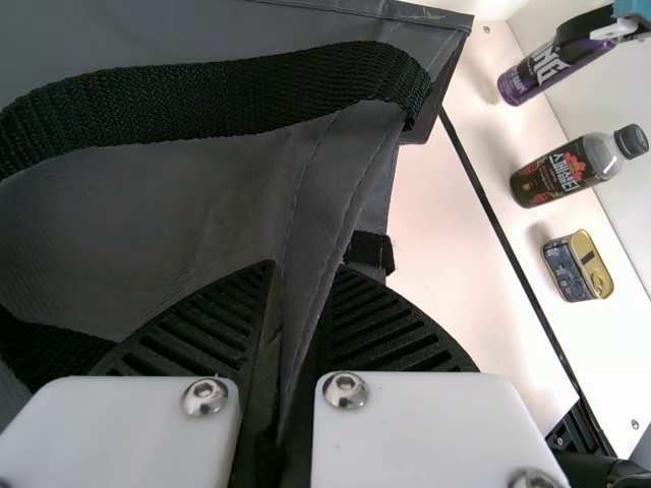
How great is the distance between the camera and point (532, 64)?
1.817 feet

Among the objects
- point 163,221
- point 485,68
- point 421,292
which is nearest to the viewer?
point 163,221

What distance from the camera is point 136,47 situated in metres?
0.227

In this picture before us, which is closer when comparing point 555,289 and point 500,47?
point 555,289

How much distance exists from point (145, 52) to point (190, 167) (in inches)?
2.85

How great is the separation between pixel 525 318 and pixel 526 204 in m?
0.169

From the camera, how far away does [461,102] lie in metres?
0.597

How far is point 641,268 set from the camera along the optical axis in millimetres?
693

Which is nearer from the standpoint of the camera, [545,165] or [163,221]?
[163,221]

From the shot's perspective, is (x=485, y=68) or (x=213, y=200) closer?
(x=213, y=200)

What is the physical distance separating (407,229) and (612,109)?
467 mm

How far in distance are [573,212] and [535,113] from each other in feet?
0.610

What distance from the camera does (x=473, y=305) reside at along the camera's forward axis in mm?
483

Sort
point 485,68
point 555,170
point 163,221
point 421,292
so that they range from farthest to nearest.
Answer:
point 485,68
point 555,170
point 421,292
point 163,221

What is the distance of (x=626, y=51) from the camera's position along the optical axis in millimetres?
612

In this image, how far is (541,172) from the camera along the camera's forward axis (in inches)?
21.42

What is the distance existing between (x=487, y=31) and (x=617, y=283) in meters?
0.489

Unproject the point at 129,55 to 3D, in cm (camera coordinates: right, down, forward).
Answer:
(-11.3, -10.5, 22.6)

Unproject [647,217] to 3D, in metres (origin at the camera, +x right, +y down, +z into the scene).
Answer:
(0.542, -0.035, 0.661)

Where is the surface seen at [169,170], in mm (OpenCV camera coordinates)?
(-87, -38, 220)

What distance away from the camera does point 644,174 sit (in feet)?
2.115

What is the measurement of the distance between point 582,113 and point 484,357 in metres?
0.497

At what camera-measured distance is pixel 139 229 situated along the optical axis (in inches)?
8.34
